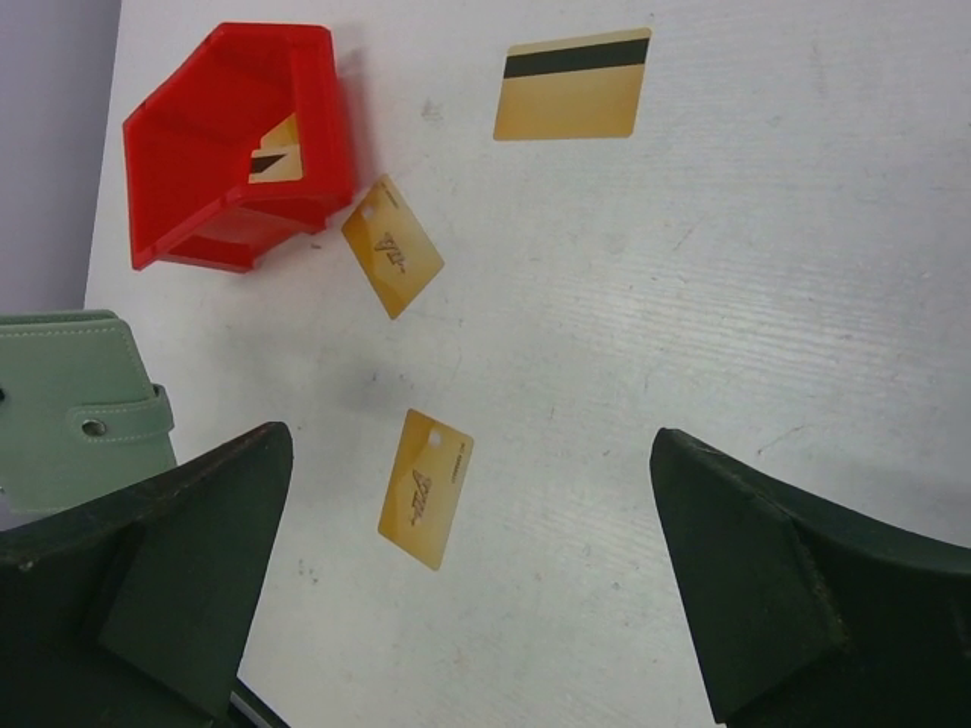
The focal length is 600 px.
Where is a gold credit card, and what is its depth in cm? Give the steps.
Pixel: (568, 90)
Edge pixels: (571, 40), (574, 137)
Size in pixels = √((574 - 571)² + (137 - 40)²) = 97 px
Actual size ≈ 5.3 cm
Depth = focal length · actual size / size in pixels = 600 · 5.3 / 97 = 32.8 cm
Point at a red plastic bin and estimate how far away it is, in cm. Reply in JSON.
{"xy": [234, 67], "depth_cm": 40.1}
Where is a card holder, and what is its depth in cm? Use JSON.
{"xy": [85, 420], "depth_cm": 26.5}
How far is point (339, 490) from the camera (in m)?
0.407
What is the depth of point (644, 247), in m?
0.288
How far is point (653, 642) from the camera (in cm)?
27.7
